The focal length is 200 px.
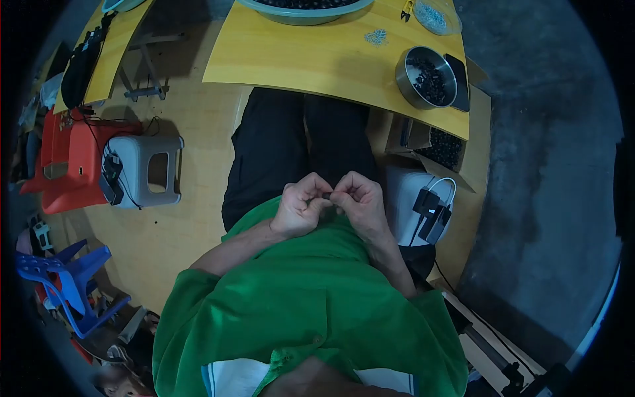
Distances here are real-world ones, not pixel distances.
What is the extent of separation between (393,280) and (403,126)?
1.985 ft

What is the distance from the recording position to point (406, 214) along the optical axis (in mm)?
600

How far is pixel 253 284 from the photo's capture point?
0.675ft

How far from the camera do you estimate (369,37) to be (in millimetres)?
324

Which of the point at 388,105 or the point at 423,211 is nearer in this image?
the point at 388,105

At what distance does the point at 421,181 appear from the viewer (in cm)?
60.0

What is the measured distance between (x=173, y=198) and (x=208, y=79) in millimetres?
635

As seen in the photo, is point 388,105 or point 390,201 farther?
point 390,201

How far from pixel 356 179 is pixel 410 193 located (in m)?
0.39

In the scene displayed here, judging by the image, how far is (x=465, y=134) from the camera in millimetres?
382

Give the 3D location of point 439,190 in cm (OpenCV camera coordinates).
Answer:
(40.6, 0.5, 60.4)

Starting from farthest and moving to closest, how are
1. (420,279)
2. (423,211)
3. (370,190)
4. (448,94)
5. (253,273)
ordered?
(420,279) → (423,211) → (448,94) → (370,190) → (253,273)

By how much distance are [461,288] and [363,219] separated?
1336 millimetres

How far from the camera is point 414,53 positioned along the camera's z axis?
336mm

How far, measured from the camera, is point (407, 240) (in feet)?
2.02

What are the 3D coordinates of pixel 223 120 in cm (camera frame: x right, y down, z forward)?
(-41.8, -30.0, 78.3)

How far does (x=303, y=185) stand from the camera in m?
0.28

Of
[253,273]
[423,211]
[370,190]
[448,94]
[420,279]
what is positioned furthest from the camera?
[420,279]

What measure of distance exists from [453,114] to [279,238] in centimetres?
45.3

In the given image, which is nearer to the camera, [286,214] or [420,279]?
[286,214]

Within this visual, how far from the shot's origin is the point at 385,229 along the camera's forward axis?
0.912ft

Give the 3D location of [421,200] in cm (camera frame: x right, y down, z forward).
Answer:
(31.7, 3.6, 57.9)

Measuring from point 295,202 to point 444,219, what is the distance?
0.54 metres
